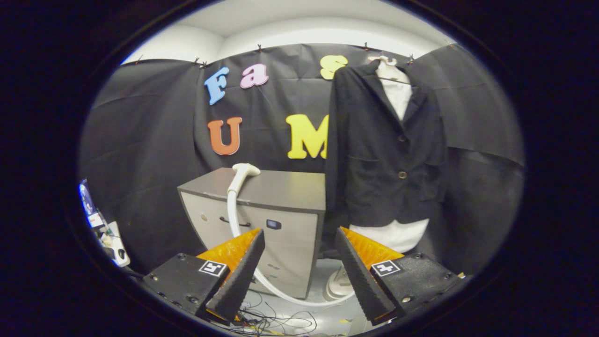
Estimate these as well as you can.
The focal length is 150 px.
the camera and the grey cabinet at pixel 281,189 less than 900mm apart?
yes
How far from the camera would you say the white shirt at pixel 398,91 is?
about 349mm
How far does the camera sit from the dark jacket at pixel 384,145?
about 395mm
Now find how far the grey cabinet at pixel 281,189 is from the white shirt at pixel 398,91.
about 540mm
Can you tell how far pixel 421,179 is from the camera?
about 386mm
